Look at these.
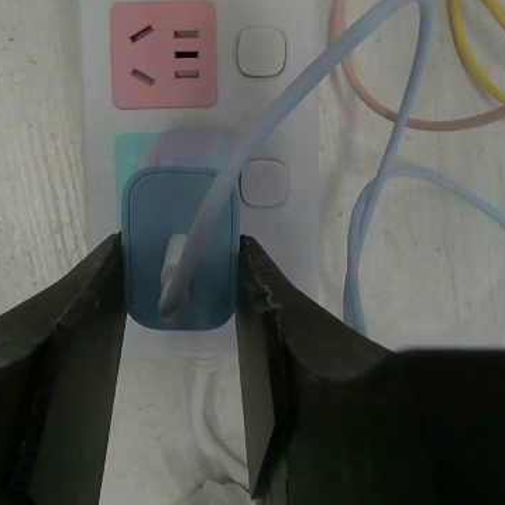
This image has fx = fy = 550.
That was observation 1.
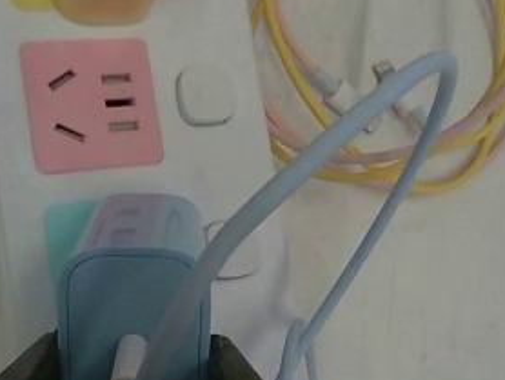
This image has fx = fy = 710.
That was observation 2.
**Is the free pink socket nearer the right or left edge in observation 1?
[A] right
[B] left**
B

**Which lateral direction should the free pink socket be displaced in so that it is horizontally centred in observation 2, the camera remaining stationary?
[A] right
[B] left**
A

